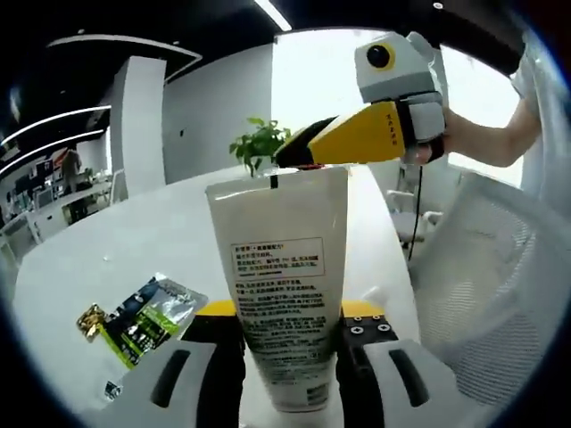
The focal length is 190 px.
nearer of the spot at [183, 133] and the spot at [391, 93]:
the spot at [391, 93]
the spot at [401, 259] depth estimate:
31 cm
closer: the spot at [143, 238] or the spot at [252, 290]:
the spot at [252, 290]
measured depth of the spot at [292, 336]:
8 cm
depth to the spot at [169, 98]:
253 cm
